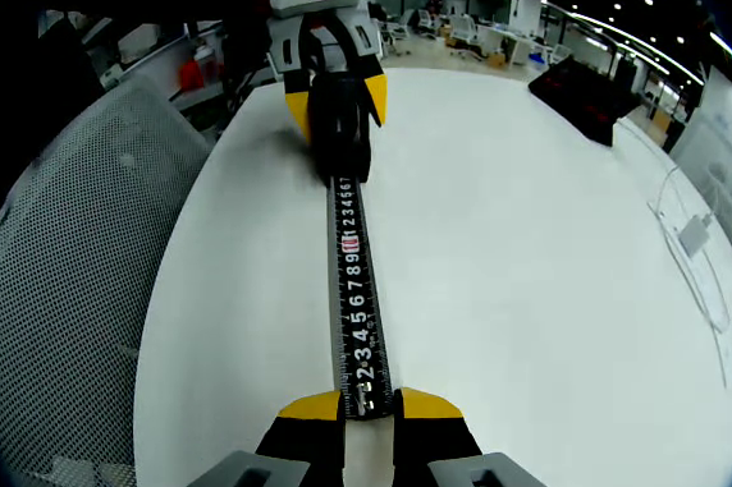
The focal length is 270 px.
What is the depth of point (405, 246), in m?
0.175
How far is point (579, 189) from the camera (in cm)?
21.0
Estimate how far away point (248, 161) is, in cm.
24.2
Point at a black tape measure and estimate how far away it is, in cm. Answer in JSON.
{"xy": [365, 386], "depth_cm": 11.7}
